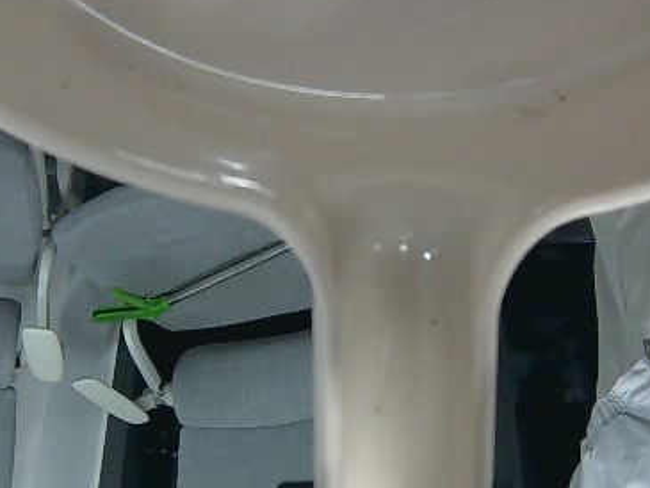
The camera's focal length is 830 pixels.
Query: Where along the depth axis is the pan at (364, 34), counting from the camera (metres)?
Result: Approx. 0.183 metres.
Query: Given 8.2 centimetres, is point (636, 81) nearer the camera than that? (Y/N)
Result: N.
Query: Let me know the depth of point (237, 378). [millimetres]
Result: Approx. 1795 millimetres.
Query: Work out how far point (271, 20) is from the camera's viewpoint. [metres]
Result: Approx. 0.183 metres.
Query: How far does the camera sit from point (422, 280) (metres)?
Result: Approx. 0.139 metres.
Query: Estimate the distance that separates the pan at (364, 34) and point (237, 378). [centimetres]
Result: Approx. 165.8 centimetres.
